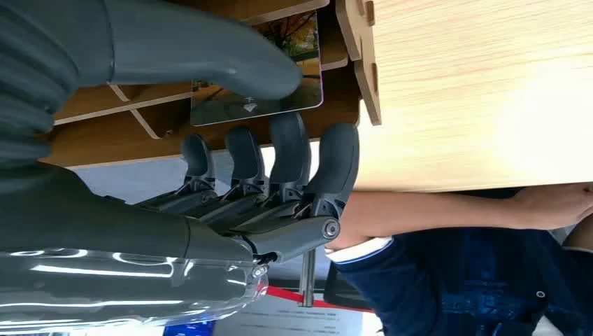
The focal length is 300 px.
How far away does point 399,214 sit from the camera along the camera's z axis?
2.002 ft

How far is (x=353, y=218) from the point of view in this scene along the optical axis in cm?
60.7

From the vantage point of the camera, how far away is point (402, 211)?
24.11 inches
